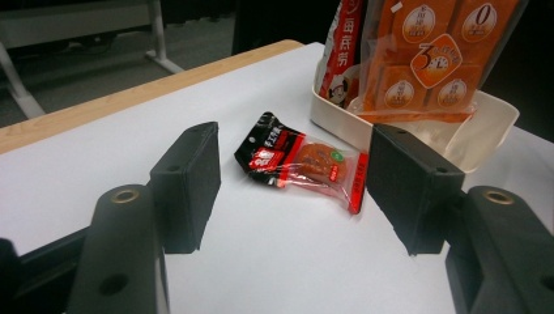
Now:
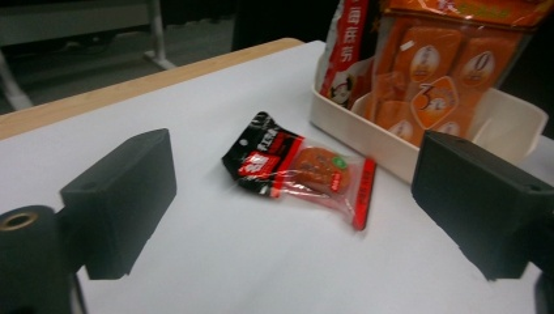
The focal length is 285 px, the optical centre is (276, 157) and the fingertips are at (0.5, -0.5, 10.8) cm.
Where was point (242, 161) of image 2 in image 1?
[251, 156]
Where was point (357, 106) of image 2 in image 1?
[352, 104]
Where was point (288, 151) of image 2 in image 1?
[291, 146]
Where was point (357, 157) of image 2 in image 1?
[353, 151]
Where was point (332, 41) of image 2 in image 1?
[330, 47]
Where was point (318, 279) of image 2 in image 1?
[319, 254]
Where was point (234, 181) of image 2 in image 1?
[245, 173]
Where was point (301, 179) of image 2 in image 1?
[303, 171]
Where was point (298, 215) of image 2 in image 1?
[302, 202]
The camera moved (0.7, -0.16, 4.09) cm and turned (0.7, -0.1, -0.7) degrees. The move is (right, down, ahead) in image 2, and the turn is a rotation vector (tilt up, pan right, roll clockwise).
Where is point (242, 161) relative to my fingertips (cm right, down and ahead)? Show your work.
In image 1: (251, 156)
Lens distortion: small
Corrected for the turn = (251, 156) rotated by (-0.7, 0.1, 0.7) degrees = (251, 159)
Parallax in x = 251 - 242 = 9 px, too small to triangulate
Depth by eye: about 29.4 cm
Right of the camera = (x - centre x) * depth / focal length = (242 - 276) * 29.4 / 285 = -3.5 cm
Down from the camera = (y - centre y) * depth / focal length = (161 - 157) * 29.4 / 285 = 0.4 cm
From the fingertips = (right, down, depth) - fingertips = (-3.5, 0.4, 29.4) - (0.5, -0.5, 10.8) = (-4.0, 0.9, 18.6) cm
Between the fingers? no
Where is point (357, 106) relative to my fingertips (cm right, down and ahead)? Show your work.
In image 1: (352, 104)
Lens distortion: small
Corrected for the turn = (352, 104) rotated by (-0.7, 0.1, 0.7) degrees = (353, 109)
Parallax in x = 353 - 357 = -4 px, too small to triangulate
Depth by eye: about 32.9 cm
Right of the camera = (x - centre x) * depth / focal length = (357 - 276) * 32.9 / 285 = 9.4 cm
Down from the camera = (y - centre y) * depth / focal length = (106 - 157) * 32.9 / 285 = -5.9 cm
From the fingertips = (right, down, depth) - fingertips = (9.4, -5.9, 32.9) - (0.5, -0.5, 10.8) = (8.9, -5.4, 22.1) cm
Between the fingers? no
